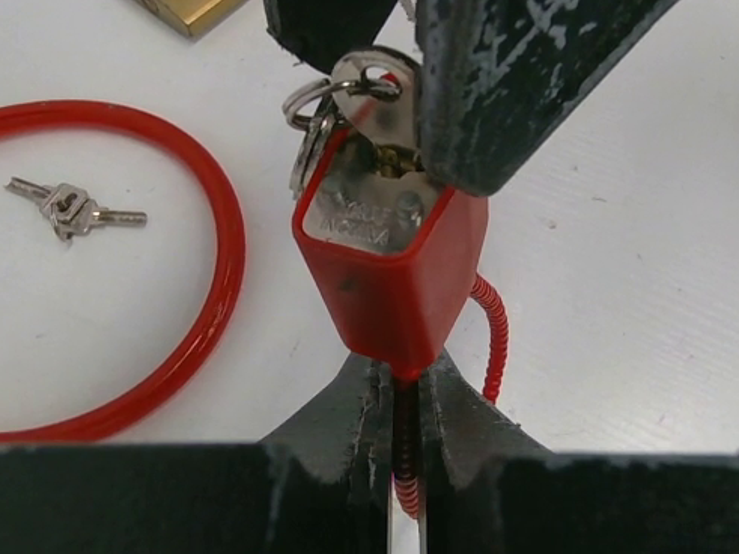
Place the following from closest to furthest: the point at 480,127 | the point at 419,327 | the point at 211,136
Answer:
the point at 480,127
the point at 419,327
the point at 211,136

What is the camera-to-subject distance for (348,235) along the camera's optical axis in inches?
2.88

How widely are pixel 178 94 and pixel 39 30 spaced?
0.089 meters

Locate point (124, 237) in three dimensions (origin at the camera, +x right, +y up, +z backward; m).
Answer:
(-0.114, 0.019, -0.281)

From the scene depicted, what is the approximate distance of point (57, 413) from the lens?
25.1cm

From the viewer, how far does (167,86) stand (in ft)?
1.024

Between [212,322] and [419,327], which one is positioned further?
[212,322]

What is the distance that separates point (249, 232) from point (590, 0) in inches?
9.41

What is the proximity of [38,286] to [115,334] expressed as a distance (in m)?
0.044

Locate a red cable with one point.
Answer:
(212, 298)

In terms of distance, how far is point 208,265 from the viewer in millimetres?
275

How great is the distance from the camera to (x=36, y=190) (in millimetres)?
286

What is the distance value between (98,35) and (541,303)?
0.272 m

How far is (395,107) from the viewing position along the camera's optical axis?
7.3cm

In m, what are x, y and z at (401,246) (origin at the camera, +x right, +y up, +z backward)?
(0.004, 0.004, -0.071)

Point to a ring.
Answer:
(363, 76)

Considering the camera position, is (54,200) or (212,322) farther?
(54,200)

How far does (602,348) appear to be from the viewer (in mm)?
260

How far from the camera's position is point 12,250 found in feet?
0.912
